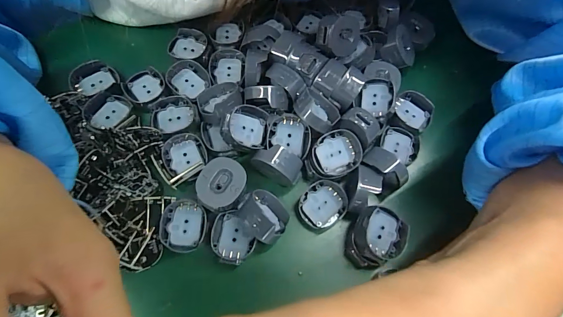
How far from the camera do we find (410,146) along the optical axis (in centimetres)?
20.4

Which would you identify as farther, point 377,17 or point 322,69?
point 377,17

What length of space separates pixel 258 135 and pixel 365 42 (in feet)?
0.320

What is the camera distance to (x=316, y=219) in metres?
0.186

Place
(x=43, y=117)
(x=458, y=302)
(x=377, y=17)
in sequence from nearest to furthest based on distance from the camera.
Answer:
(x=458, y=302)
(x=43, y=117)
(x=377, y=17)

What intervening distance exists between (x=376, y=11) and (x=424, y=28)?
36 mm

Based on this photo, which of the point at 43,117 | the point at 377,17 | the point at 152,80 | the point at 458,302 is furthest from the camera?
the point at 377,17

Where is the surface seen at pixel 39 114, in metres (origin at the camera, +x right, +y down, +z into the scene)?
(-0.092, -0.017, 0.123)

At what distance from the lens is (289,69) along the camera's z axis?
201 mm

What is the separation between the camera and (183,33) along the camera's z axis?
8.79 inches

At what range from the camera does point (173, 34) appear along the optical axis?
22.3cm

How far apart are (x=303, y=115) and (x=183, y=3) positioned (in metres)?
0.104

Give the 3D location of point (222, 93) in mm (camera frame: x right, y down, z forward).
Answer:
(-38, -42, 209)

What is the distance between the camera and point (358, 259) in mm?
177

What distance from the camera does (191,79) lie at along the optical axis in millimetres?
213

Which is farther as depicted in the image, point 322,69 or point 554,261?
point 322,69

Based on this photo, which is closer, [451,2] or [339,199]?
[339,199]

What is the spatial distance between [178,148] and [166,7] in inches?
3.54

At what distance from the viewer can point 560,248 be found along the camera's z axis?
0.097m

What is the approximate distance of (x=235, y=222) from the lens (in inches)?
7.25

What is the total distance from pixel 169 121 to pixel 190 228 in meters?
0.069

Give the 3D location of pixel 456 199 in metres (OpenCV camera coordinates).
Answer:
(0.110, 0.025, 0.203)

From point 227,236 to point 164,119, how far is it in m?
0.084
